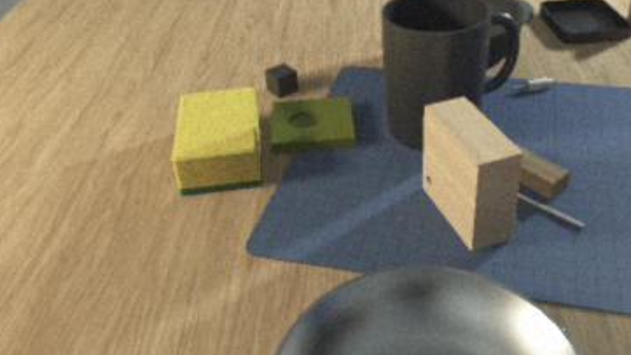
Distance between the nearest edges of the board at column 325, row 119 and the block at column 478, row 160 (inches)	3
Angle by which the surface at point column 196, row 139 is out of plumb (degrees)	90
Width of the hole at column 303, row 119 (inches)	1
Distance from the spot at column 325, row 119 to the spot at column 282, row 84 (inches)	3
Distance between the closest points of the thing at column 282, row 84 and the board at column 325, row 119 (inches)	1
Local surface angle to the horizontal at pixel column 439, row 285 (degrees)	48
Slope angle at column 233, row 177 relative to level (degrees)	89
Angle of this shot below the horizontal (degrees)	37
